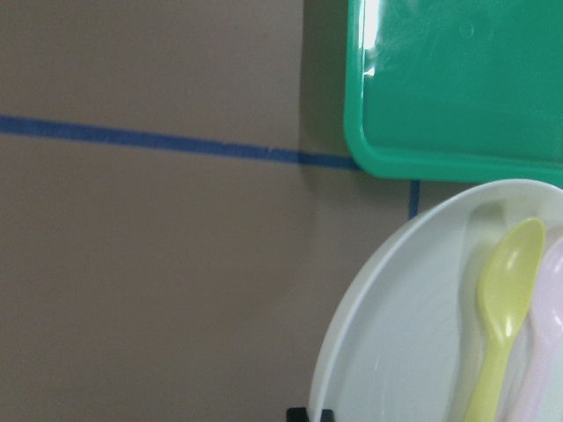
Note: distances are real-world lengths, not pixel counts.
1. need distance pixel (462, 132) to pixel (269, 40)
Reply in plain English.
The vector from pixel (462, 132) to pixel (269, 40) has a length of 0.191 metres.
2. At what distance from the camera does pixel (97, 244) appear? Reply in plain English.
Measured from the camera, pixel (97, 244) is 0.281 metres away.
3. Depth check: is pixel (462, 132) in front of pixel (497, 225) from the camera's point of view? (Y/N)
N
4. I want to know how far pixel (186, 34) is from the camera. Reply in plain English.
From the viewpoint of this photo, pixel (186, 34) is 0.300 metres away.
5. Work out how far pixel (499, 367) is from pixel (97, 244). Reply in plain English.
The distance separating pixel (499, 367) and pixel (97, 244) is roughly 0.251 metres.
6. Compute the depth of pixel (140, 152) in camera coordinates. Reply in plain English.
The photo places pixel (140, 152) at a depth of 0.290 metres.
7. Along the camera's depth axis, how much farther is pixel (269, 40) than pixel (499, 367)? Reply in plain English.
The additional distance from the camera to pixel (269, 40), beyond pixel (499, 367), is 0.112 metres.
